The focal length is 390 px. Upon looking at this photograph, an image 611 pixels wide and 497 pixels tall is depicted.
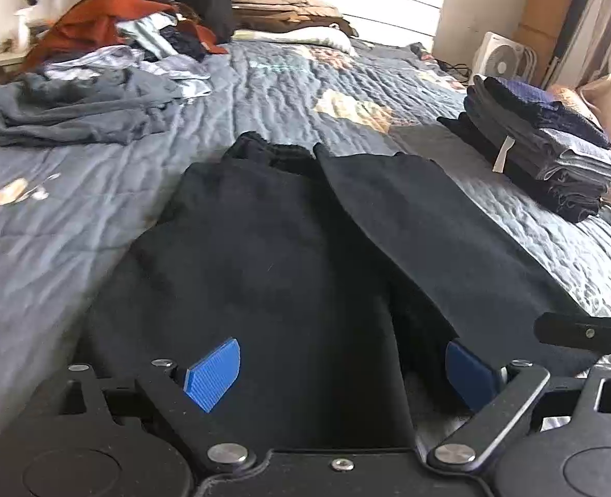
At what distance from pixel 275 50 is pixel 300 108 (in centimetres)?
54.7

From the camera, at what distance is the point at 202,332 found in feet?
1.063

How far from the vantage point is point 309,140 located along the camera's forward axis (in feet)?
2.311

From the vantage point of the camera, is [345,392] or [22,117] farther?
[22,117]

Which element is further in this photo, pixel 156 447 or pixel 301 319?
pixel 301 319

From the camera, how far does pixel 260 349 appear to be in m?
0.326

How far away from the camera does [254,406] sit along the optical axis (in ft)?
0.922

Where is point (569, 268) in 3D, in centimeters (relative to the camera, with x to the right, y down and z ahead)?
(42.5, 3.3, 52.1)

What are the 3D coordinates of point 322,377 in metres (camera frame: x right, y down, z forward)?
(0.013, 0.108, 0.312)

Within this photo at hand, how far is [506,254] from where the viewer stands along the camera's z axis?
1.605ft

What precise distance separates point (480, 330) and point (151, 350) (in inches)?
12.72

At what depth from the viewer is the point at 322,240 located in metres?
0.448

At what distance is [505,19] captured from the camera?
67.33 inches

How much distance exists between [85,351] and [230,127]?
515mm

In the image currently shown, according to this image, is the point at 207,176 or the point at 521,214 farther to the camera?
the point at 521,214

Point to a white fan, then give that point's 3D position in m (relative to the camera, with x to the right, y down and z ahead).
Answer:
(506,58), at (1.010, -0.982, 1.618)

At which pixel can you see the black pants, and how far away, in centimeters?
(281, 279), 39.2 centimeters

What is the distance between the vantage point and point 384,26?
5.372ft

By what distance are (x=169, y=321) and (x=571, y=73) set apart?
6.824 feet

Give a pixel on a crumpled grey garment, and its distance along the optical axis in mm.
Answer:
(63, 108), 550 mm
